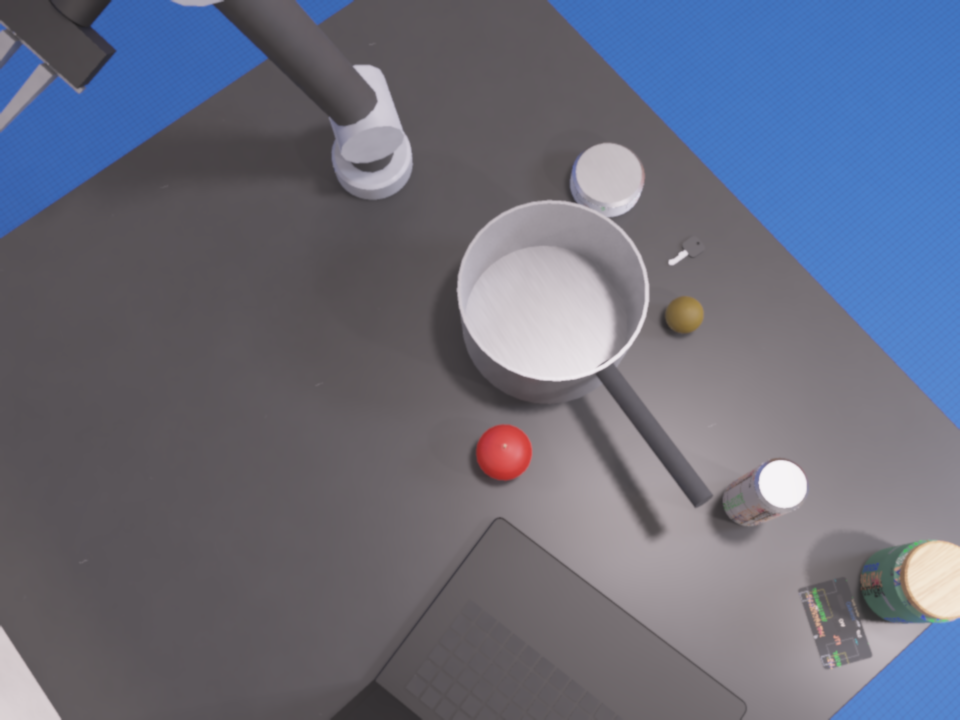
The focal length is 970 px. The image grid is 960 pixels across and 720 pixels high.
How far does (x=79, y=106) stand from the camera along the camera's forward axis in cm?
224.1

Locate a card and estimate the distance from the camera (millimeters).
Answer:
[835,623], 1028 millimeters

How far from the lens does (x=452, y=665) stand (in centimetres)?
100.4

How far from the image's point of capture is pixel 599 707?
3.261ft

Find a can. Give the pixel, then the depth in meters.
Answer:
(607, 178), 1.133 meters

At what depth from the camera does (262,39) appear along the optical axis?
84.7 cm

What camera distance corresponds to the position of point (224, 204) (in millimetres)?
1162

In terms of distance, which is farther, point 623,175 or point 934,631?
point 934,631

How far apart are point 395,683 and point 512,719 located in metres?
0.126

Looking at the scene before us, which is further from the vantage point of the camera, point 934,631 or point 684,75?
point 684,75

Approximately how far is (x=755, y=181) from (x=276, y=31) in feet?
5.162

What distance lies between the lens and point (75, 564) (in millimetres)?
1045

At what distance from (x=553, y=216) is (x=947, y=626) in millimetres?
1389

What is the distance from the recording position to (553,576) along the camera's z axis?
1030 mm

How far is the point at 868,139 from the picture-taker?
222.0 cm

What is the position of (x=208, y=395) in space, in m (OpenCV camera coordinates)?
(-0.308, 0.040, 1.097)

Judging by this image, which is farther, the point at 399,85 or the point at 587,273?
the point at 399,85

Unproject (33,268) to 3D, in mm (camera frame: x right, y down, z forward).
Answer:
(-526, -108, 1139)

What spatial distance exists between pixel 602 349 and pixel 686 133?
4.171 feet
